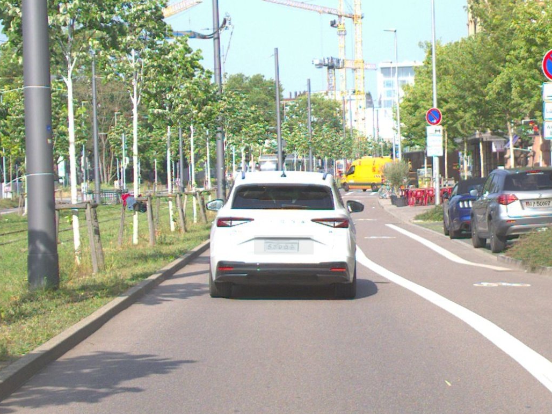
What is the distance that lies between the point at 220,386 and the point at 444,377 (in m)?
1.72

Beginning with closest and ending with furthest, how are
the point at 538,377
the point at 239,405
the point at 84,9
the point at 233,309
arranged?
the point at 239,405
the point at 538,377
the point at 233,309
the point at 84,9

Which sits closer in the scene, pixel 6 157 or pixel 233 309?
pixel 233 309

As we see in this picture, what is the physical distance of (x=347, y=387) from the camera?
42.7 feet

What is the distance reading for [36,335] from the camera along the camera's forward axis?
16579 mm

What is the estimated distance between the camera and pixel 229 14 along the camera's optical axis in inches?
2858

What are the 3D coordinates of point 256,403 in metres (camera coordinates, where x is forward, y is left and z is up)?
(12.24, 0.13, -1.30)

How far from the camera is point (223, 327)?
18158mm

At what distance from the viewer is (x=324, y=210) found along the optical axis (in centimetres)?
2170

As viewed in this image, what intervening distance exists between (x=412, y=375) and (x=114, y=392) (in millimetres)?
2362

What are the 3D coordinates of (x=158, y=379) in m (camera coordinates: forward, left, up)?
(13.66, 0.87, -1.27)

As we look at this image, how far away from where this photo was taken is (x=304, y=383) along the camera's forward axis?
13.3 meters

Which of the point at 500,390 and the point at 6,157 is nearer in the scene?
the point at 500,390

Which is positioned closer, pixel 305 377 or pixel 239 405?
pixel 239 405

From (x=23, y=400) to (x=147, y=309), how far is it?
8003 millimetres

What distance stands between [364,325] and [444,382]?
5.27 metres

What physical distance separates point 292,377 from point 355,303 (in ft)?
26.4

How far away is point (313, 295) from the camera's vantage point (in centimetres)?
2339

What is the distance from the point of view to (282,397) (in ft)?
41.2

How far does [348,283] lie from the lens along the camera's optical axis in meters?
21.8

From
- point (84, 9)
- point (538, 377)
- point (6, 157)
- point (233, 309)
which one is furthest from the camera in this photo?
point (6, 157)

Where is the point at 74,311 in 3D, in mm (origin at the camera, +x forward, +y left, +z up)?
(19576, 2136, -1104)

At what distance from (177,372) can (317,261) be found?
24.9ft
